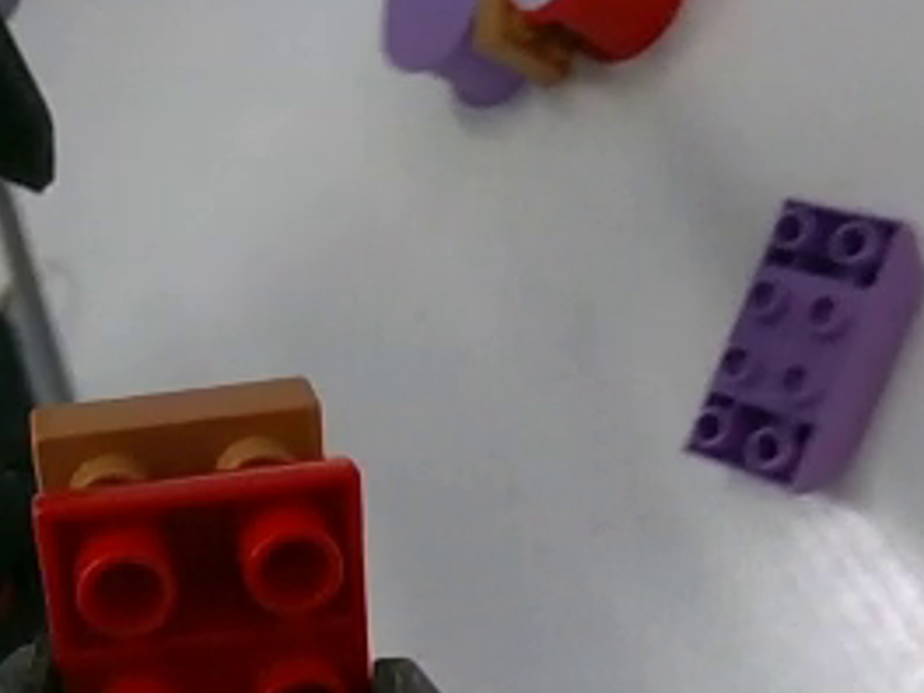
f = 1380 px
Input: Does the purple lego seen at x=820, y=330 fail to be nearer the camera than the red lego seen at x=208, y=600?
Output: yes
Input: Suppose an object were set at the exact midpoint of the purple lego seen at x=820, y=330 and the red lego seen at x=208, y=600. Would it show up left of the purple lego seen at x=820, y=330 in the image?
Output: yes
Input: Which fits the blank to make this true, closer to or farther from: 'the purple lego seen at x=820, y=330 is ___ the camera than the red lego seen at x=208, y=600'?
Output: farther from
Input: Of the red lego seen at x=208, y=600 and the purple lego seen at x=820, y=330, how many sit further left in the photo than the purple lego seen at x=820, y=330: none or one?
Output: one
